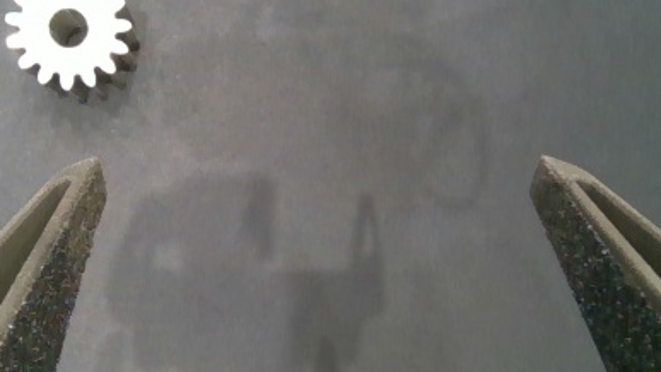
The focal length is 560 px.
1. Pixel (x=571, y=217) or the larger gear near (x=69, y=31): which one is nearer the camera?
pixel (x=571, y=217)
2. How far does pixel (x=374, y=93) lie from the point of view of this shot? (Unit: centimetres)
27.6 cm
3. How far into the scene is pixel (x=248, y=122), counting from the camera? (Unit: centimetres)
26.2 cm
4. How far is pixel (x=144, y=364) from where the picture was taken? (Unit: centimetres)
25.3 cm
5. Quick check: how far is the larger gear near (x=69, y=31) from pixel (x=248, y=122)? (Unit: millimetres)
88 mm
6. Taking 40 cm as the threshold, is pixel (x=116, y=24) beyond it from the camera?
no
